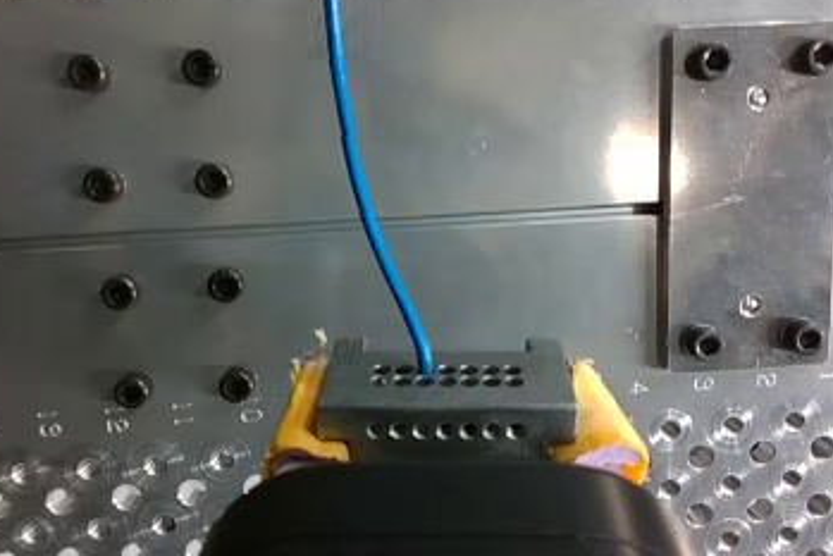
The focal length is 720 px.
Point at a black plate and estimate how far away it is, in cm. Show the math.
Position in the image: (753, 199)
Endpoints: (747, 365), (753, 24)
Apparent span = sqrt((753 - 747)**2 + (365 - 24)**2) = 341 px
Real span ~ 9.9 cm
Depth = focal length * real span / apparent span = 720 * 9.9 / 341 = 20.9 cm
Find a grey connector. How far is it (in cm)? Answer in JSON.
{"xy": [447, 397], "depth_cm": 11.2}
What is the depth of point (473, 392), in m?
0.113
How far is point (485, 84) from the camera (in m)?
0.203
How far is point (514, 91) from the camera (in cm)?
20.4
